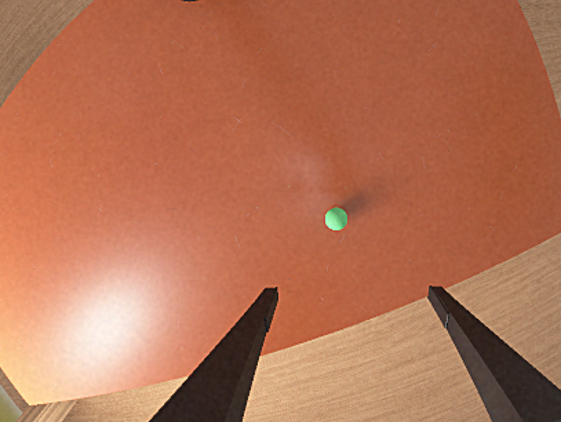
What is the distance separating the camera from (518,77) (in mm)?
306

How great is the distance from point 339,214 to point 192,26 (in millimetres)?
330

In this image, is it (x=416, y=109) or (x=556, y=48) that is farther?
(x=556, y=48)

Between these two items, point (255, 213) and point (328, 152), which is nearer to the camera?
point (328, 152)

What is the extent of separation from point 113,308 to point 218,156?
0.34 metres

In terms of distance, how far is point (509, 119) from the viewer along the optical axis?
32.3cm

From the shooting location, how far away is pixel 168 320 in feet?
1.54

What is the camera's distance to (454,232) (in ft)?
1.21

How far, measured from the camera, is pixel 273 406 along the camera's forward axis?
58.98 inches

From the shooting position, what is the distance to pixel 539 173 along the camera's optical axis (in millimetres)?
328

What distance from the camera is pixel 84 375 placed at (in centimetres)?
56.0

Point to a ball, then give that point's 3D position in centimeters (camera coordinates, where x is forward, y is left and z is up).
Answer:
(337, 218), at (36.3, -6.8, -0.9)

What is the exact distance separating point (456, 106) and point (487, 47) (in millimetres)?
107

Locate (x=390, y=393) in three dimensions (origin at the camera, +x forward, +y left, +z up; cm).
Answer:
(137.3, -57.7, -100.2)

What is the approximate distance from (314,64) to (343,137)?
102 millimetres

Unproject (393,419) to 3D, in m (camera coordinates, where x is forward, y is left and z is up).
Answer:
(1.419, -0.634, -1.249)

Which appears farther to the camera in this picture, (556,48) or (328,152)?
(556,48)

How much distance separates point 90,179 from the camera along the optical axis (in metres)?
0.44
